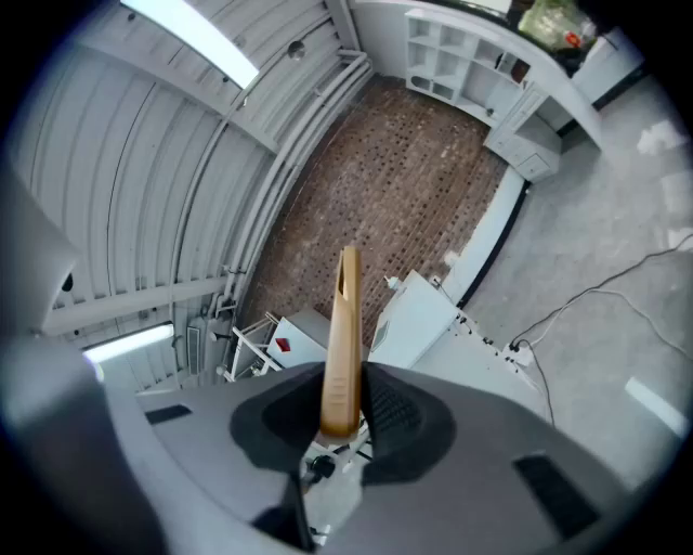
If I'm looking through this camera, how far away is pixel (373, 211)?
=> ~180 cm.
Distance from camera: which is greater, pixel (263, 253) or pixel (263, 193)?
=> Pixel (263, 253).
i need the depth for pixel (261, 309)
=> ~214 cm.
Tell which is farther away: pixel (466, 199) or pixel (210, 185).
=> Pixel (466, 199).
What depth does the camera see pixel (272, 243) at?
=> ~201 cm.
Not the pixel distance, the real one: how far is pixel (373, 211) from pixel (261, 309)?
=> ~196 cm.
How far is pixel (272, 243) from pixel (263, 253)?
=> ~19 cm.
